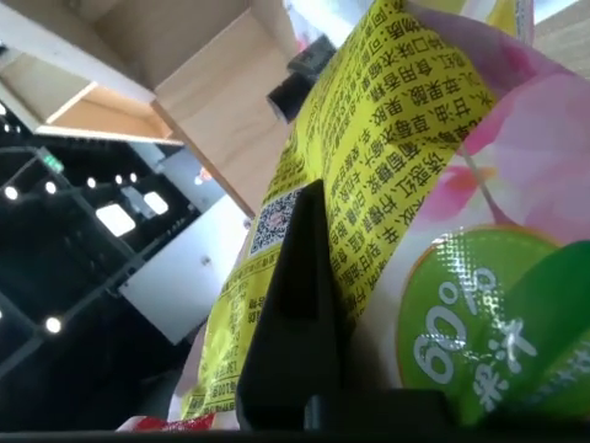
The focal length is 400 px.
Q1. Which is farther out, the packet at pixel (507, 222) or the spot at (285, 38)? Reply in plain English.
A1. Comparing the spot at (285, 38) and the packet at pixel (507, 222), the more distant object is the spot at (285, 38).

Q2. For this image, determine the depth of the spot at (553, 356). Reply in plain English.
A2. The spot at (553, 356) sits 5.5 cm from the camera.

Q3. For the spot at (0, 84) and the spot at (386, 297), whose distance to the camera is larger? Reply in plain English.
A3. Between the spot at (0, 84) and the spot at (386, 297), the more distant from the lens is the spot at (0, 84).

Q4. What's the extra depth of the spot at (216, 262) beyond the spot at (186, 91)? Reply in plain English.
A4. The offset in depth of the spot at (216, 262) relative to the spot at (186, 91) is 394.9 cm.

